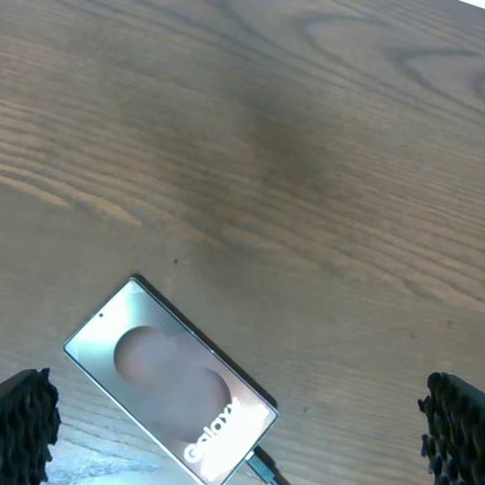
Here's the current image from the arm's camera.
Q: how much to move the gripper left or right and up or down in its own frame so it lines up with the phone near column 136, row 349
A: left: 9.0 cm and down: 15.7 cm
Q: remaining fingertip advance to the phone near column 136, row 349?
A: 20.3 cm
